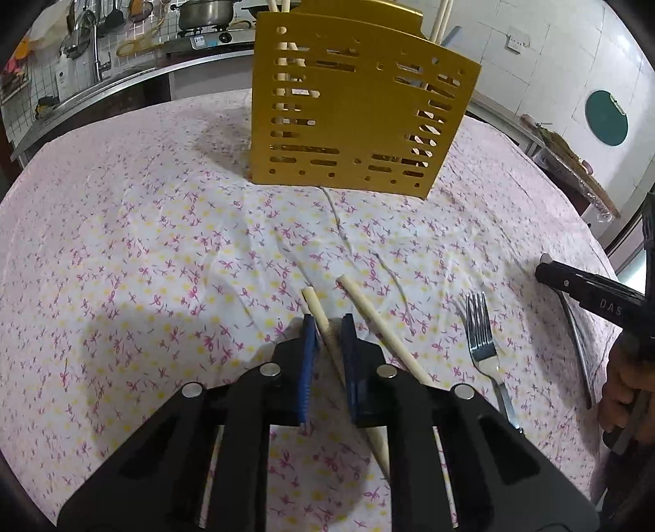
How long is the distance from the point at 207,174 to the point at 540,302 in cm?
30.3

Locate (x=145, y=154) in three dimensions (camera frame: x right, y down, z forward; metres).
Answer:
(-0.181, -0.107, 0.188)

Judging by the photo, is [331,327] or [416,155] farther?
[416,155]

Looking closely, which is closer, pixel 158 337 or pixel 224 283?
pixel 158 337

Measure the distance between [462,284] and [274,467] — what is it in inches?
6.22

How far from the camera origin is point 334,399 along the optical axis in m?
0.105

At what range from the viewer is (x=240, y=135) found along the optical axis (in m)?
0.226

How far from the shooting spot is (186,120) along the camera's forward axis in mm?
237

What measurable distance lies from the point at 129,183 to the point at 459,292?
0.277 metres

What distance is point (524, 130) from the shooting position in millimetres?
703

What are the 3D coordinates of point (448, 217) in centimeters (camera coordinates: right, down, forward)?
(10.6, -3.9, 20.1)

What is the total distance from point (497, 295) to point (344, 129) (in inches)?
6.47

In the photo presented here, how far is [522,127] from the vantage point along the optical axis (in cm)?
71.3

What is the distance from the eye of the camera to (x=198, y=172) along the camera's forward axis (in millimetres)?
180

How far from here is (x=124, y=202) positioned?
149mm

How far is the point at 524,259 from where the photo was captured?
0.190m

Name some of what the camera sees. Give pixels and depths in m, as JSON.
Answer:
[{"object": "yellow slotted utensil holder", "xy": [352, 119], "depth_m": 0.151}, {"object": "steel fork", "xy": [481, 332], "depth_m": 0.137}]

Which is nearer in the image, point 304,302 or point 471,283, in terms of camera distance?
point 304,302
